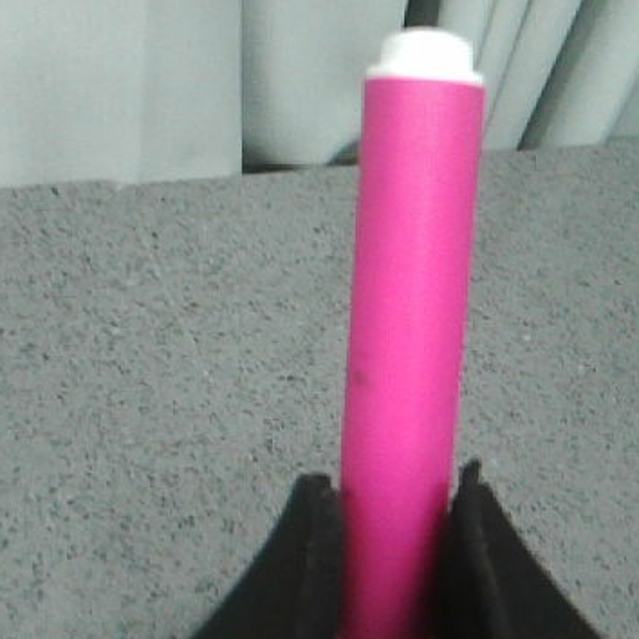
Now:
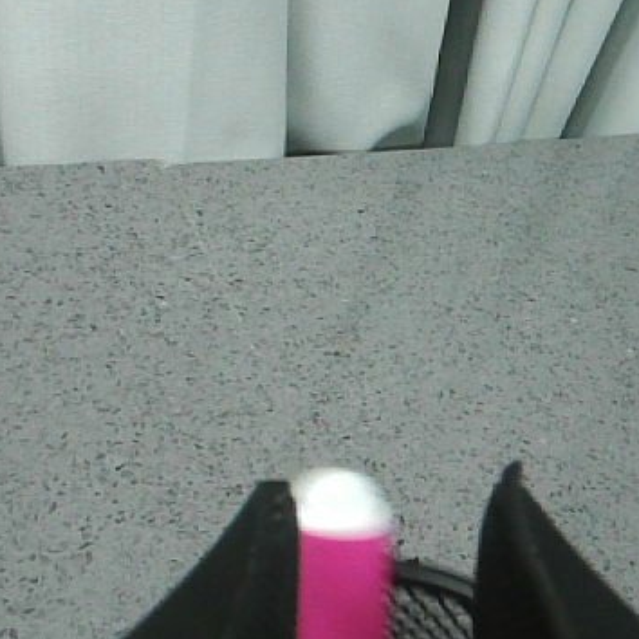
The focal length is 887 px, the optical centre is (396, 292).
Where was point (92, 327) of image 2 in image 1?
[45, 357]
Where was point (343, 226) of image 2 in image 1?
[299, 246]
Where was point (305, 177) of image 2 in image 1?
[262, 195]
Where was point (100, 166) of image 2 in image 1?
[53, 189]
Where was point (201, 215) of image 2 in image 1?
[156, 238]
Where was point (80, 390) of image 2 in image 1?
[32, 423]
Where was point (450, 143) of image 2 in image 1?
hidden
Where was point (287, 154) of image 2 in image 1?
[244, 171]
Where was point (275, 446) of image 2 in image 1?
[228, 475]
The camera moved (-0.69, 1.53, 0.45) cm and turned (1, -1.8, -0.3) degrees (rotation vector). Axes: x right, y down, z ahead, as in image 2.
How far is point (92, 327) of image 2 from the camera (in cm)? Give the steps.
In image 1: (45, 357)
Lens distortion: small
Without the rotation = (45, 357) rotated by (-1, 1.8, 0.3) degrees = (76, 370)
Parallax in y = 370 − 327 = 43 px
Pixels from centre = 370 − 292 = 78 px
Depth = (focal length × move down − pixels from centre × move ahead) ÷ parallax = (887 × 1.53 − 78 × 0.45) ÷ 43 = (1357.11 − 35.1) ÷ 43 = 1322.01 ÷ 43 = 30.7 cm
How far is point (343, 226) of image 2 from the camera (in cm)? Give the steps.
In image 1: (299, 246)
Lens distortion: small
Without the rotation = (299, 246) rotated by (-1, 1.8, 0.3) degrees = (327, 261)
Parallax in y = 261 − 226 = 35 px
Pixels from centre = 261 − 292 = -31 px
Depth = (focal length × move down − pixels from centre × move ahead) ÷ parallax = (887 × 1.53 − (-31) × 0.45) ÷ 35 = (1357.11 − (-13.95)) ÷ 35 = 1371.06 ÷ 35 = 39.2 cm
